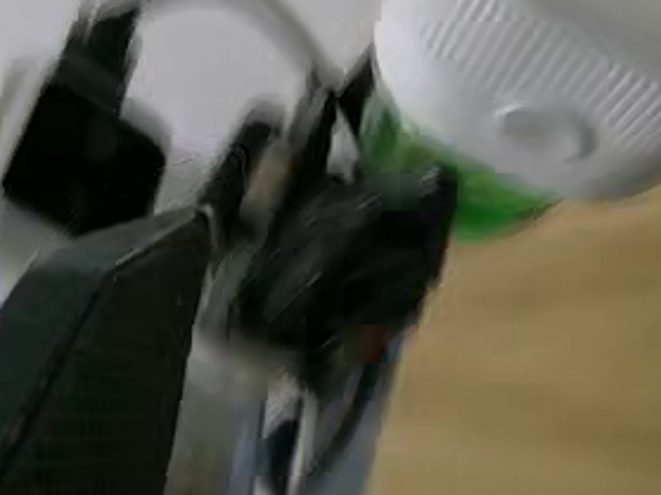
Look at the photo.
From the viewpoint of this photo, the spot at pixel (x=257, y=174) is 9.0 inches away.
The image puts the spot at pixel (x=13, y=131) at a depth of 8.5 inches.
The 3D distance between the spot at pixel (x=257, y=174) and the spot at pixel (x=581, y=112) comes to 4.9 inches.
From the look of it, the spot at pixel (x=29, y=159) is 8.4 inches from the camera.
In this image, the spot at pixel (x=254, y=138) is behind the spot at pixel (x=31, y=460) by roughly 6.5 inches.
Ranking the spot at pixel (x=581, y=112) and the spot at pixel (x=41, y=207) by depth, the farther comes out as the spot at pixel (x=41, y=207).
